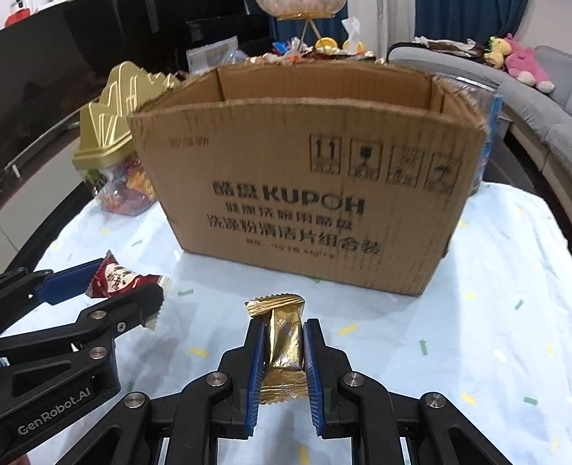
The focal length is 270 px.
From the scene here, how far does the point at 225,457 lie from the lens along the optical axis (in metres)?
0.131

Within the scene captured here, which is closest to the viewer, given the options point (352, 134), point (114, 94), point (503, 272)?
point (352, 134)

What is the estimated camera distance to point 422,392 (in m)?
0.151

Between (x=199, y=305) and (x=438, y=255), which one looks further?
(x=199, y=305)

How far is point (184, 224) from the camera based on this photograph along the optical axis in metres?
0.232

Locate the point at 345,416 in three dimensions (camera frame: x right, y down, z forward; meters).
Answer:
(0.017, 0.050, 0.061)

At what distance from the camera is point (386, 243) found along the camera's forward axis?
175 millimetres

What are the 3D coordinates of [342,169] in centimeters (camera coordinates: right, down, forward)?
(3.1, -3.5, 14.7)

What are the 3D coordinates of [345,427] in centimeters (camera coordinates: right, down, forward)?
(1.6, 5.2, 5.9)

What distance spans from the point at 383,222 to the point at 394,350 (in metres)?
0.096

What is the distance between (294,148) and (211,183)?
0.231 ft

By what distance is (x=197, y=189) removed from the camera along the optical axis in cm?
19.4

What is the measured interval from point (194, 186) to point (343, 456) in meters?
0.215

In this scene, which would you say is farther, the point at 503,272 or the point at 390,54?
the point at 390,54

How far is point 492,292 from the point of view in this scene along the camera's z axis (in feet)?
0.647

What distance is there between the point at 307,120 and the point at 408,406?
0.131 metres

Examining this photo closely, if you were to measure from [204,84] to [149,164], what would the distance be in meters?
0.120

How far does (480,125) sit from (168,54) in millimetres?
1893

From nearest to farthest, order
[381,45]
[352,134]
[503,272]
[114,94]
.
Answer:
[352,134]
[503,272]
[114,94]
[381,45]

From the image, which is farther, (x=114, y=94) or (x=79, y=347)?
(x=114, y=94)

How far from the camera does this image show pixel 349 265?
20.3 cm

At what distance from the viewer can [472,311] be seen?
0.189 metres

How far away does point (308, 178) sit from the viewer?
15.8 cm
